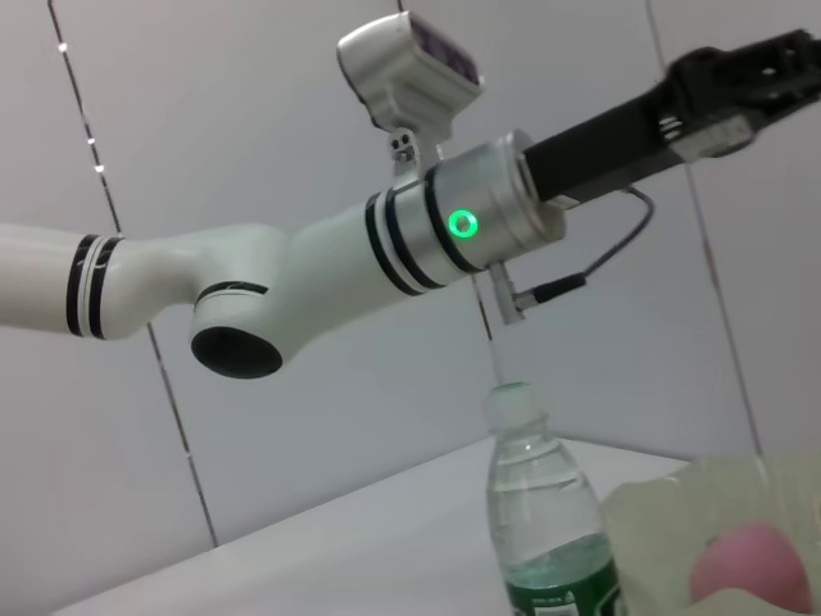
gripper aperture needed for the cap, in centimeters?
3 centimeters
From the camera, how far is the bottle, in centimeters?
39 centimeters
